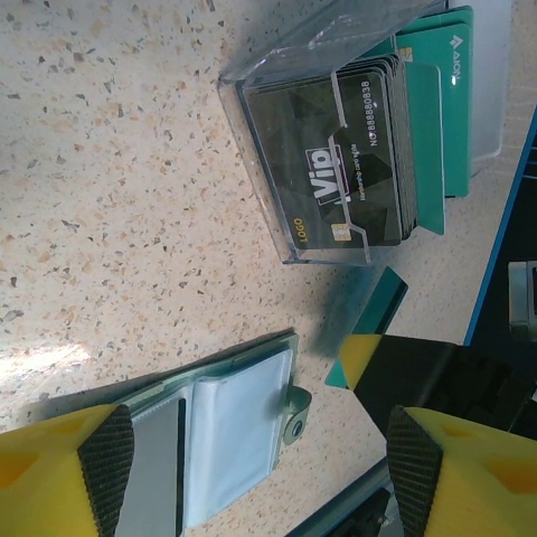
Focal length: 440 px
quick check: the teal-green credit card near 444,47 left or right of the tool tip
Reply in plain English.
Aligning the TCP with the teal-green credit card near 444,47 requires a shift to the right.
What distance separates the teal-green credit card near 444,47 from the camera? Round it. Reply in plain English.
The teal-green credit card near 444,47 is at a depth of 18 centimeters.
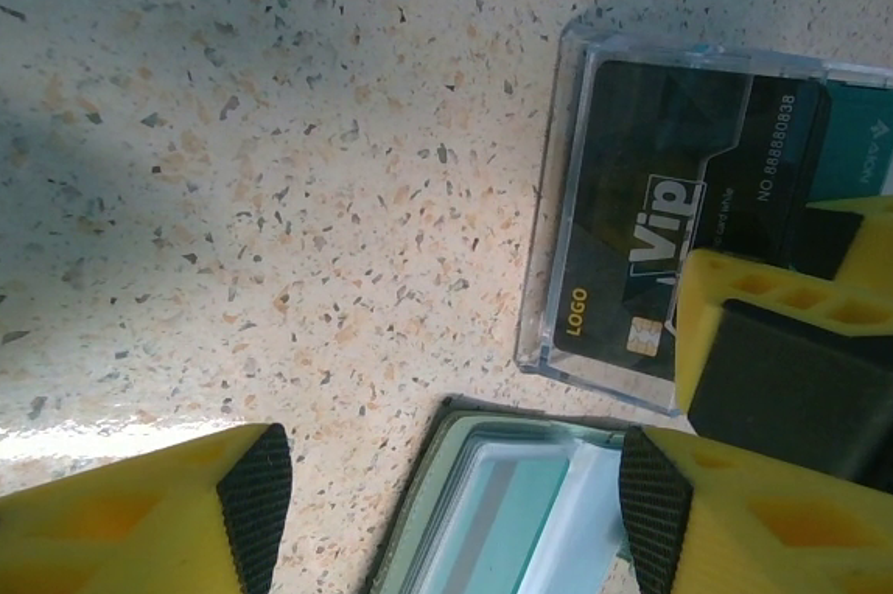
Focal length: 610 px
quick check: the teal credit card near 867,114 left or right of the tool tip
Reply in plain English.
Aligning the TCP with the teal credit card near 867,114 requires a shift to the right.
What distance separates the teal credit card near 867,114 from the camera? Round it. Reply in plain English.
The teal credit card near 867,114 is at a depth of 17 centimeters.
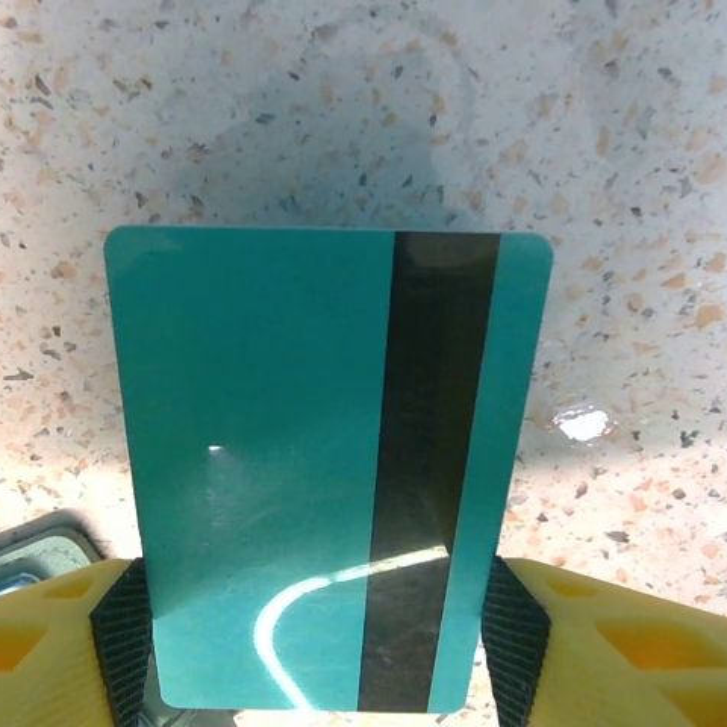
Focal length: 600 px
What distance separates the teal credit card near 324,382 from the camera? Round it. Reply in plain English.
The teal credit card near 324,382 is at a depth of 8 centimeters.
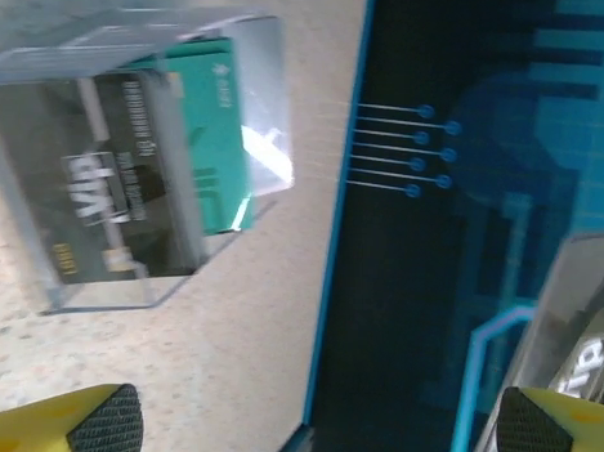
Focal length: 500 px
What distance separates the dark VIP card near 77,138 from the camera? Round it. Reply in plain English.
The dark VIP card near 77,138 is at a depth of 17 centimeters.
